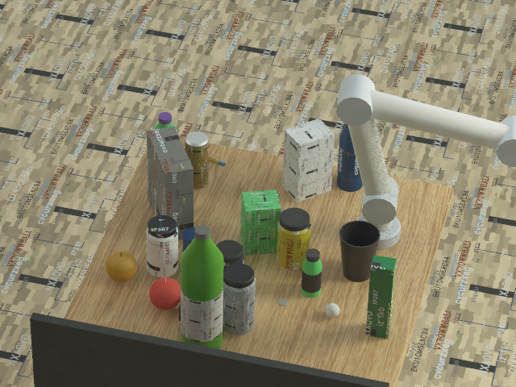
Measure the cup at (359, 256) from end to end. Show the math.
Real size: about 13.2 cm
Endpoints: (359, 221), (359, 281)
Apparent size = 281 - 221 = 60 px
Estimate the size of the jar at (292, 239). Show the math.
Real size: about 13.8 cm
Endpoints: (292, 269), (294, 208)
Apparent size = sqrt((294 - 292)^2 + (269 - 208)^2) = 61 px
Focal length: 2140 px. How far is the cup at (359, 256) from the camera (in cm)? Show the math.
Distance = focal length * real size / apparent size = 2140 * 13.2 / 60 = 470.8 cm
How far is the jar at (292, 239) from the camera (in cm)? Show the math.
Distance = focal length * real size / apparent size = 2140 * 13.8 / 61 = 484.1 cm
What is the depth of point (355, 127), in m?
4.574
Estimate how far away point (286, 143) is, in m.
4.828
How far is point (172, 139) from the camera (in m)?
4.727
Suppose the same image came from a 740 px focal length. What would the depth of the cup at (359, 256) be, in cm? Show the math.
Distance = focal length * real size / apparent size = 740 * 13.2 / 60 = 162.8 cm
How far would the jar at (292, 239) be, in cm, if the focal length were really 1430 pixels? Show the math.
Distance = focal length * real size / apparent size = 1430 * 13.8 / 61 = 323.5 cm
